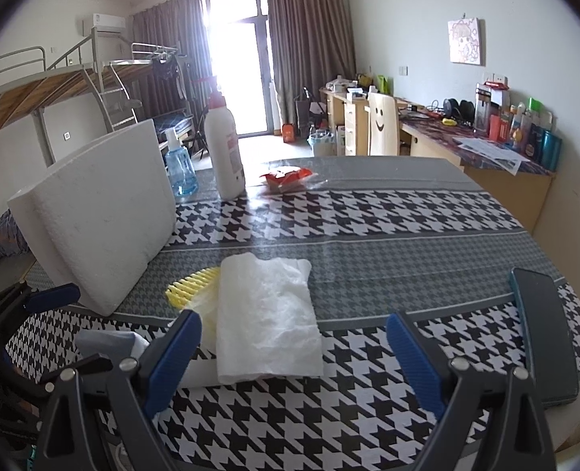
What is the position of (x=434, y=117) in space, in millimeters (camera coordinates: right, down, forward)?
(703, -585, 960)

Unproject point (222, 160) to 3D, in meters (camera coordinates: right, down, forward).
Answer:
(-0.100, -0.110, 0.343)

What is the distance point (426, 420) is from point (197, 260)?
0.273m

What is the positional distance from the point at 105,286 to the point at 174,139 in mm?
280

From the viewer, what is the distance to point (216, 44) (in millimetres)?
2773

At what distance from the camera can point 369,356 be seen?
0.533 feet

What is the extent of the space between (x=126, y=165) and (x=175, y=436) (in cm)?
25.6

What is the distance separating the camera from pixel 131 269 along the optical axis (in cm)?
23.7

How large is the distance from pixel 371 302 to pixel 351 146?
186.6 centimetres

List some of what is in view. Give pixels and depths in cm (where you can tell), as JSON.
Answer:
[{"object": "red packet", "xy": [287, 178], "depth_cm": 37.3}, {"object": "dark phone", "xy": [542, 332]}, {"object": "blue bottle", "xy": [178, 168], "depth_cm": 39.8}, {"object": "yellow sponge", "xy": [192, 288], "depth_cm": 20.0}, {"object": "white tissue", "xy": [265, 316], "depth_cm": 16.2}, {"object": "white pump bottle", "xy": [225, 148], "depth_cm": 33.5}]

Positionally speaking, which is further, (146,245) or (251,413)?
(146,245)

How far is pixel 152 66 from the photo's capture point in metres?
2.007

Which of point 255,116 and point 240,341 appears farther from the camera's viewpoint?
point 255,116

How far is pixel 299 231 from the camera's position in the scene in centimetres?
29.7

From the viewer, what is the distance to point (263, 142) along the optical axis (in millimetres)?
3370

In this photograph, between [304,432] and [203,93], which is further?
[203,93]

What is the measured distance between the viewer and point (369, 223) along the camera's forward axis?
0.299 m

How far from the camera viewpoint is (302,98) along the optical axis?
9.614 ft
